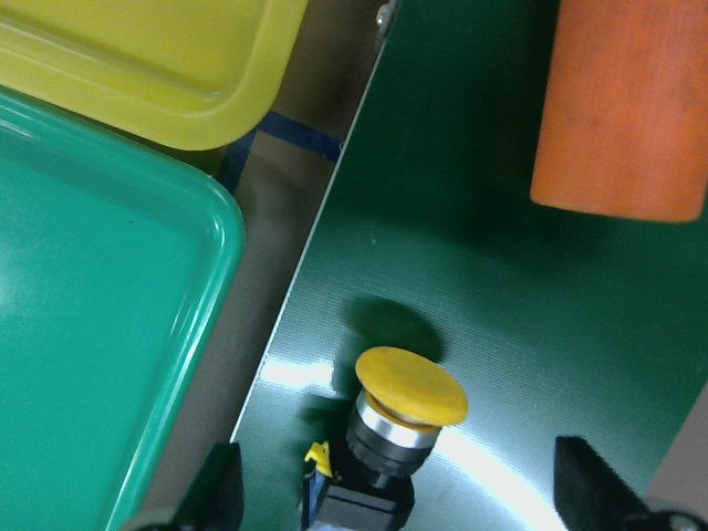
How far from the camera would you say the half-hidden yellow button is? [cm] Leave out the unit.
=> 16.1
